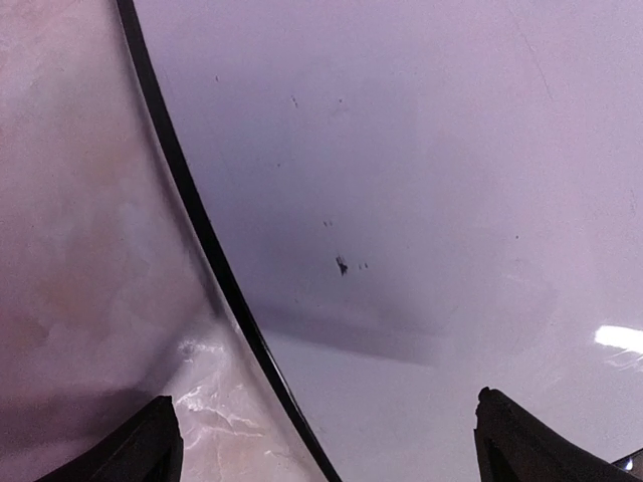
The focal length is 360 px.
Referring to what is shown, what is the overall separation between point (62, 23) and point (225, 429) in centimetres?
14.7

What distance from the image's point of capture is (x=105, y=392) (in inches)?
3.19

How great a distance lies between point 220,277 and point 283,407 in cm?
6.2

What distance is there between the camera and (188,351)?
106mm

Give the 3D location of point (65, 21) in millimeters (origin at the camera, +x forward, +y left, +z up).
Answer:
(75, 80, 68)

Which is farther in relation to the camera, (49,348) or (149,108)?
(149,108)

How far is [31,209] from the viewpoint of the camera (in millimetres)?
70

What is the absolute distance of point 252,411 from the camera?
12.4 centimetres

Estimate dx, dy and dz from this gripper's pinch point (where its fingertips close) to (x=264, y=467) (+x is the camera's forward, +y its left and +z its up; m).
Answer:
(0.029, 0.025, -0.041)

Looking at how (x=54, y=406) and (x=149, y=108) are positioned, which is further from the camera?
(x=149, y=108)

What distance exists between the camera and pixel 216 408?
0.11m

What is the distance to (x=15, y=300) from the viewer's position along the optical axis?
0.211ft

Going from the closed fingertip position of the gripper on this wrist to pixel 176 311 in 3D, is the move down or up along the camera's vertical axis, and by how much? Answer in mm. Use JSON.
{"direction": "up", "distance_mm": 29}

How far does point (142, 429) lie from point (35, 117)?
0.287 feet

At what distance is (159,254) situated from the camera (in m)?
0.10

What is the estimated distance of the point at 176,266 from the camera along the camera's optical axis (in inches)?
4.19

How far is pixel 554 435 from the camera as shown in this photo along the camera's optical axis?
0.06 metres

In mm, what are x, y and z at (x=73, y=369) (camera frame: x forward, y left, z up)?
(75, 66, -34)

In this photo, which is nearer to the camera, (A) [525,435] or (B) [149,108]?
(A) [525,435]

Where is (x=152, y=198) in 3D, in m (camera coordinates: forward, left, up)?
(0.101, 0.053, 0.013)

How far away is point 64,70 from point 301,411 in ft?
0.51

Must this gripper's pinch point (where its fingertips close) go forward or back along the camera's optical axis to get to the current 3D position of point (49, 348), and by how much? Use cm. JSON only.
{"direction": "back", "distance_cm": 2.4}

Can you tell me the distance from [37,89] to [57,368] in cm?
7.6

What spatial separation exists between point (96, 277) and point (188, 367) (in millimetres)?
41

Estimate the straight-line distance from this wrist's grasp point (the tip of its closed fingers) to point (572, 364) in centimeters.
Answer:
13.1
